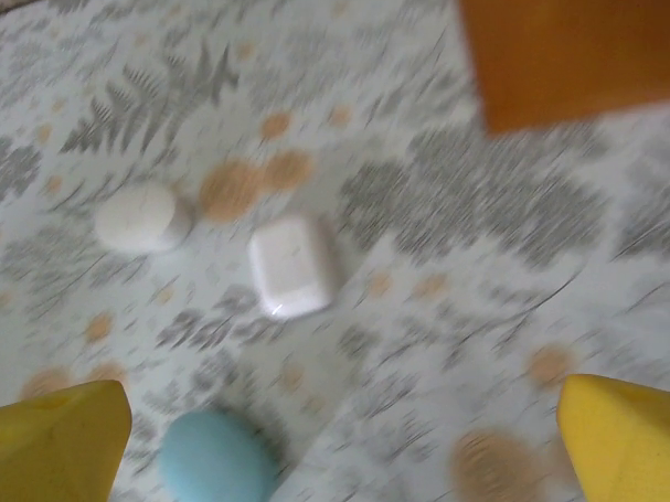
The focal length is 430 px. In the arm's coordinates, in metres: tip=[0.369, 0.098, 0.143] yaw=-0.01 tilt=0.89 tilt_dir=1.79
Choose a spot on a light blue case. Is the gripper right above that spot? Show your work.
Light blue case: pixel (215, 461)
Going straight down, the gripper lands at: (414, 415)
Offset right in the picture ≈ -0.091 m
Offset up in the picture ≈ -0.019 m
Picture right, in the arm's axes = (cos(yaw), sin(yaw)) = (cos(-0.01), sin(-0.01)) = (1.000, -0.010)
Picture up, in the arm's axes = (-sin(yaw), cos(yaw)) = (0.010, 1.000)
Move = offset right × picture right + offset up × picture up = -0.091 × (1.000, -0.010) + (-0.019) × (0.010, 1.000) = (-0.091, -0.018) m
Goal = tip + move = (0.369, 0.098) + (-0.091, -0.018) = (0.278, 0.080) m
Distance to move = √((-0.091)² + (-0.018)²) = 0.093 m
Lined up (within 0.02 m)? 0.093 ≥ 0.02, so no
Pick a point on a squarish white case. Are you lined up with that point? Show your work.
Squarish white case: pixel (294, 265)
Going straight down, the gripper lands at: (414, 415)
Offset right in the picture ≈ -0.055 m
Offset up in the picture ≈ 0.074 m
Picture right, in the arm's axes = (cos(yaw), sin(yaw)) = (cos(-0.01), sin(-0.01)) = (1.000, -0.010)
Picture up, in the arm's axes = (-sin(yaw), cos(yaw)) = (0.010, 1.000)
Move = offset right × picture right + offset up × picture up = -0.055 × (1.000, -0.010) + 0.074 × (0.010, 1.000) = (-0.054, 0.075) m
Goal = tip + move = (0.369, 0.098) + (-0.054, 0.075) = (0.315, 0.173) m
Distance to move = √((-0.054)² + 0.075²) = 0.092 m
Lined up (within 0.02 m)? 0.092 ≥ 0.02, so no
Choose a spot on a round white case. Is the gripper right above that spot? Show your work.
Round white case: pixel (142, 217)
Going straight down, the gripper lands at: (414, 415)
Offset right in the picture ≈ -0.151 m
Offset up in the picture ≈ 0.113 m
Picture right, in the arm's axes = (cos(yaw), sin(yaw)) = (cos(-0.01), sin(-0.01)) = (1.000, -0.010)
Picture up, in the arm's axes = (-sin(yaw), cos(yaw)) = (0.010, 1.000)
Move = offset right × picture right + offset up × picture up = -0.151 × (1.000, -0.010) + 0.113 × (0.010, 1.000) = (-0.150, 0.115) m
Goal = tip + move = (0.369, 0.098) + (-0.150, 0.115) = (0.219, 0.213) m
Distance to move = √((-0.150)² + 0.115²) = 0.189 m
Lined up (within 0.02 m)? 0.189 ≥ 0.02, so no
